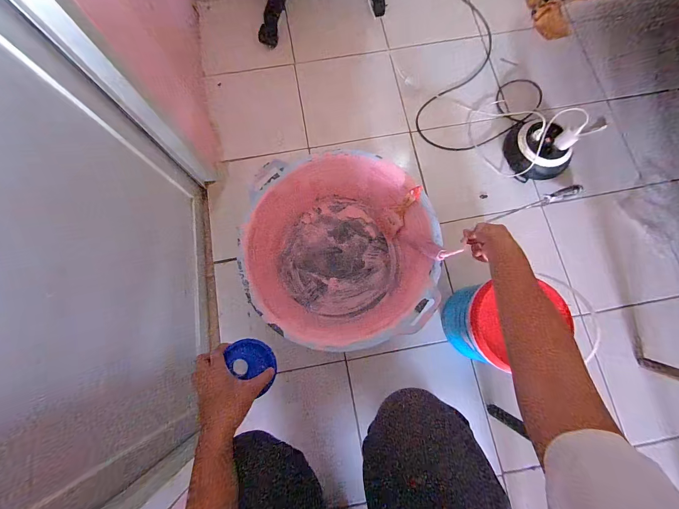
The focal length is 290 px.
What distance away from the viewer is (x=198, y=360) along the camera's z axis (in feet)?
1.561

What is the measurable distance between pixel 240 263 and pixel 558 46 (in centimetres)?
122.1

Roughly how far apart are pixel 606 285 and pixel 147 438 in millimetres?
1122

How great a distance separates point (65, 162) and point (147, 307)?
28.0 centimetres

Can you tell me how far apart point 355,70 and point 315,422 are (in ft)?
3.421

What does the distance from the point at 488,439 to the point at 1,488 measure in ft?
2.700

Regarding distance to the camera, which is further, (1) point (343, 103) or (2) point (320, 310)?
(1) point (343, 103)

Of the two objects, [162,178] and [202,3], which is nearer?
[162,178]

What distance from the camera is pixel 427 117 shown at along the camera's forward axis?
0.884m

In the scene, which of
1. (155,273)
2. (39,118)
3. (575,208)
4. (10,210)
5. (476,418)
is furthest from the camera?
(575,208)

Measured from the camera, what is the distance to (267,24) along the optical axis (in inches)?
35.72

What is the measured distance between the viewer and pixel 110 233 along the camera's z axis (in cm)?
50.6

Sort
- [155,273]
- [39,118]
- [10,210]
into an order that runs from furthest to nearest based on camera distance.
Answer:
[155,273]
[39,118]
[10,210]

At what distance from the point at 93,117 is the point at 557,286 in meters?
1.100

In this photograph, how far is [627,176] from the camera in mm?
884

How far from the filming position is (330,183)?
0.724 m

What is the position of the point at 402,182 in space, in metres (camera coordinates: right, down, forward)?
(0.140, -0.160, 0.643)

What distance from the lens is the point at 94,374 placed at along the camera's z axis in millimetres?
437

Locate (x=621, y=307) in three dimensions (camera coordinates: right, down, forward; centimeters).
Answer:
(75.8, 14.1, 77.3)

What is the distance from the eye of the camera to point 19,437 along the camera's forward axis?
322 millimetres

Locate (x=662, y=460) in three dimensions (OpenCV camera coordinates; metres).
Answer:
(0.773, 0.493, 0.690)

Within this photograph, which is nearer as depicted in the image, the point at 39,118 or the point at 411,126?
the point at 39,118

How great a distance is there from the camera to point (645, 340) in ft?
2.438
